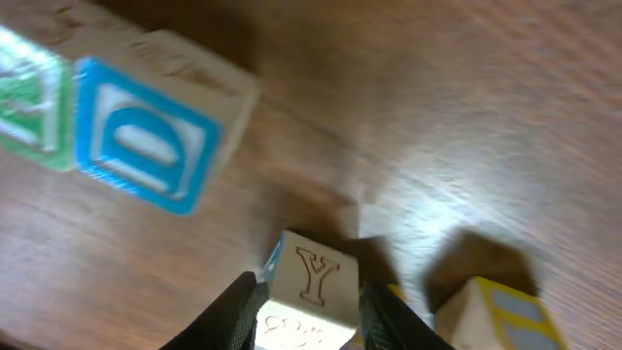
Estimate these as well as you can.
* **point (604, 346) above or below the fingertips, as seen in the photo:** below
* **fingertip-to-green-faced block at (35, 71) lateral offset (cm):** 5.4 to the left
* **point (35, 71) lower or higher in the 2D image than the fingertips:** higher
